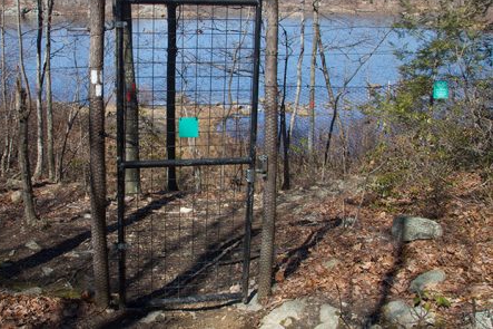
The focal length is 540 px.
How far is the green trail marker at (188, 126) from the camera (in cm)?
406.6
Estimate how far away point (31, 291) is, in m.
4.559
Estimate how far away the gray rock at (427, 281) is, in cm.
415.6
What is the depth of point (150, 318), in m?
4.332
